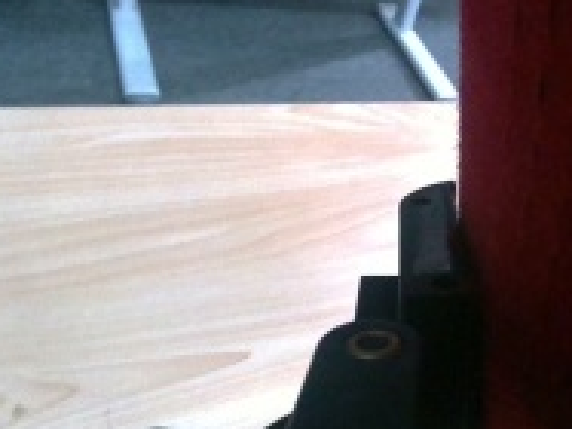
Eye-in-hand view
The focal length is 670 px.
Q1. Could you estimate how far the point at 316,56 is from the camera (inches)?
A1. ~68.0 inches

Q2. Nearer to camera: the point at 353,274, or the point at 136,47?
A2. the point at 353,274

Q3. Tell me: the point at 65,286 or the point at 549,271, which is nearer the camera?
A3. the point at 549,271

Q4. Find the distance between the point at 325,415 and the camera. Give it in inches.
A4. ~2.5 inches

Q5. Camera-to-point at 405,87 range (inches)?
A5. ~66.6 inches

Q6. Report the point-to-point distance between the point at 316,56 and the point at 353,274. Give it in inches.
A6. ~56.5 inches

